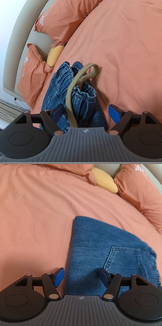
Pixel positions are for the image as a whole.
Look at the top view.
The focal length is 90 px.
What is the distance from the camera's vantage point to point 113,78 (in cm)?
15.7

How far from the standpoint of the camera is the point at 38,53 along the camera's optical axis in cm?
79.0

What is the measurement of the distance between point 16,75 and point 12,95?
1.521 feet

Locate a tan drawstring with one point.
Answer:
(69, 98)

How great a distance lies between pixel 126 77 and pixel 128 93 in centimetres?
2.7

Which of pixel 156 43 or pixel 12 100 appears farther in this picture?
pixel 12 100

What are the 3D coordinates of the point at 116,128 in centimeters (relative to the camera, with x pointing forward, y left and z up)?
(5.9, -2.6, -3.6)

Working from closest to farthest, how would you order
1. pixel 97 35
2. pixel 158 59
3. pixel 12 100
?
1. pixel 158 59
2. pixel 97 35
3. pixel 12 100

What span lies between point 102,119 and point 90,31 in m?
0.328

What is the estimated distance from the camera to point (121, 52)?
0.163 m

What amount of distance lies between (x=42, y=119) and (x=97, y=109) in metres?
0.086

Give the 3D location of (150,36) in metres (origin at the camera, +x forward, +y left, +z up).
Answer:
(0.112, -0.118, 0.081)

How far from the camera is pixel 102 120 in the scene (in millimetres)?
123

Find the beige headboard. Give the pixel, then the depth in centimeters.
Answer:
(20, 41), 77.2 centimeters

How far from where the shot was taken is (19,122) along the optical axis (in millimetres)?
67

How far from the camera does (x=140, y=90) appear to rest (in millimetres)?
107

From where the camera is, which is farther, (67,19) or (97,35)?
(67,19)

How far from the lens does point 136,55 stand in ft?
0.426
